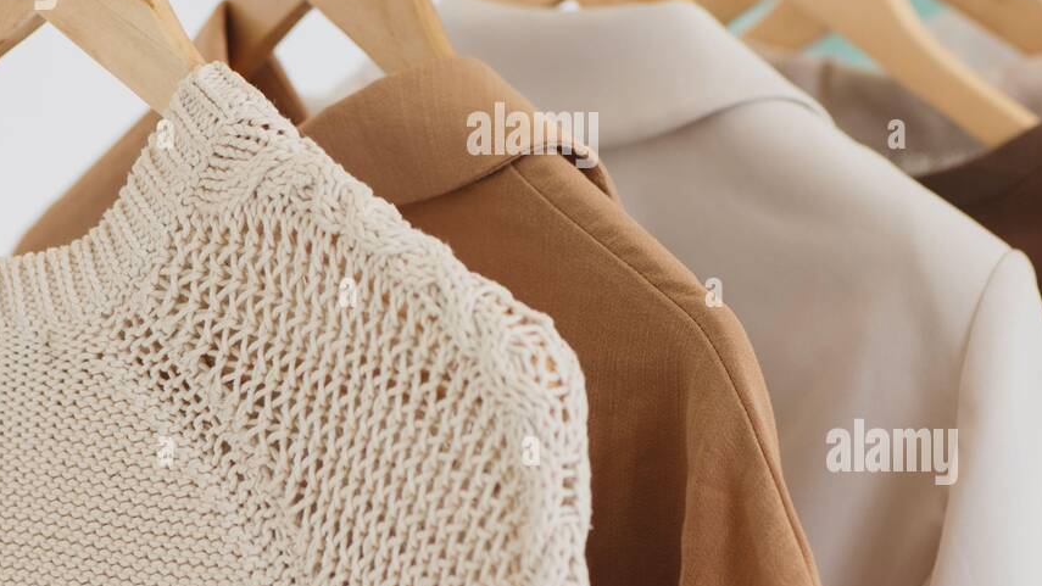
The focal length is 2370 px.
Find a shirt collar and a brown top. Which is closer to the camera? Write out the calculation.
Shirt collar: at (620, 62), depth: about 152.2 cm
Brown top: at (629, 347), depth: about 127.7 cm
Depths: 127.7 < 152.2
Closer to the camera: brown top
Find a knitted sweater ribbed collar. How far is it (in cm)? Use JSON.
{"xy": [43, 278], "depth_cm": 130.0}
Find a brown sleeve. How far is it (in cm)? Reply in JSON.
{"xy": [745, 531], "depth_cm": 121.3}
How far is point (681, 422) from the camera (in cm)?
127.1
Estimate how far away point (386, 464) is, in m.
1.184
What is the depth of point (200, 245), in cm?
125.6
